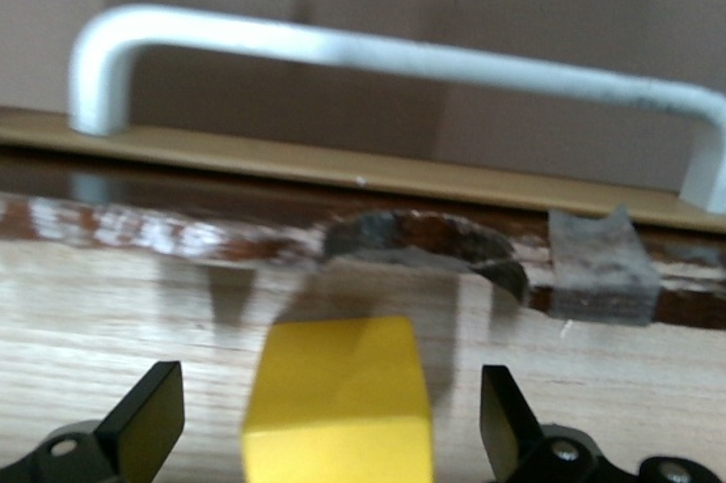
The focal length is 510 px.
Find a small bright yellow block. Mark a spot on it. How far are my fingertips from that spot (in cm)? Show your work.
Where the fingertips would meet: at (336, 377), depth: about 16.4 cm
Small bright yellow block: at (336, 432), depth: about 12.7 cm
Forward = object depth - fingertip depth = 12.7 - 16.4 = -3.7 cm
Right of the fingertips: about 0.2 cm
Down from the fingertips: about 0.0 cm
Distance = sqrt(forward^2 + right^2 + down^2) = sqrt((-3.7)^2 + 0.2^2 + 0.0^2) = 3.7 cm
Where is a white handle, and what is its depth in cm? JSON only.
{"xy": [106, 47], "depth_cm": 11.4}
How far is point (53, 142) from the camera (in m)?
0.113
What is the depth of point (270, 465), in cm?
12.9
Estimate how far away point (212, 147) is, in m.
0.124
